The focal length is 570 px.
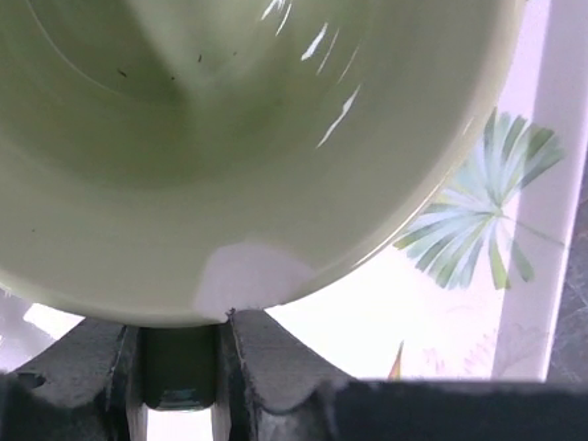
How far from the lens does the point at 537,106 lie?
23.2 centimetres

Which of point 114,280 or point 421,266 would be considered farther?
point 421,266

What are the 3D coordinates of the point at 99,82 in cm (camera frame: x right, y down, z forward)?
(-4.8, -3.4, 13.4)

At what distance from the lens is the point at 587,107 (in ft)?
0.726

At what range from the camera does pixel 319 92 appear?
0.130 meters

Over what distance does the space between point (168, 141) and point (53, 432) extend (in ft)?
0.321

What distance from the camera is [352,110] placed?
12.3 cm

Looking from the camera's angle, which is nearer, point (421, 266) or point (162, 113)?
point (162, 113)

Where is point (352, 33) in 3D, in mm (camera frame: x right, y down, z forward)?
(12, -40, 126)

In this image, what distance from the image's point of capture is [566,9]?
22.5 cm

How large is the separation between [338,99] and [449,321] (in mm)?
139

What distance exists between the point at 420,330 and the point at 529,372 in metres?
0.043

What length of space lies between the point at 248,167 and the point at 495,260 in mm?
143

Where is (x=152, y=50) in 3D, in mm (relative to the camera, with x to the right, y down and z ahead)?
(-36, -43, 141)

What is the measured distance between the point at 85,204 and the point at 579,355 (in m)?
0.222

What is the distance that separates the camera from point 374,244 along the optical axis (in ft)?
0.346

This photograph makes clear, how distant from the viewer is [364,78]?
0.122m

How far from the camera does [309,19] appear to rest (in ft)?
0.447

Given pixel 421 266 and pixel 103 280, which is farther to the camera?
pixel 421 266

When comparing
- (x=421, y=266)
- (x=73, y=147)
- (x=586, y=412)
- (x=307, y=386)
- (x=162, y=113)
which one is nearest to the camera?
(x=586, y=412)

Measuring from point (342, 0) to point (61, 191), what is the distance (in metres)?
0.074

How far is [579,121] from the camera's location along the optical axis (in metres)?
0.222

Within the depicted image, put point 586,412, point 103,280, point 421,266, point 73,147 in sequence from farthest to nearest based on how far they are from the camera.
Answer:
point 421,266 > point 73,147 > point 103,280 > point 586,412
